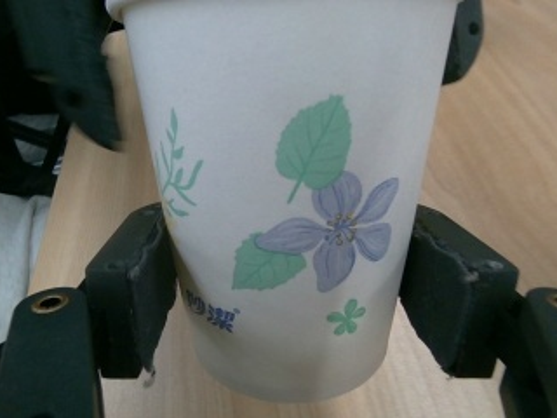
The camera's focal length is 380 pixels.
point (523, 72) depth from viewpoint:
29 cm
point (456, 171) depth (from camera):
24 cm
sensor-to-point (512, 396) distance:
7 cm
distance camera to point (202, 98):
6 cm
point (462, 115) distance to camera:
27 cm
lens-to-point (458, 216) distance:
22 cm
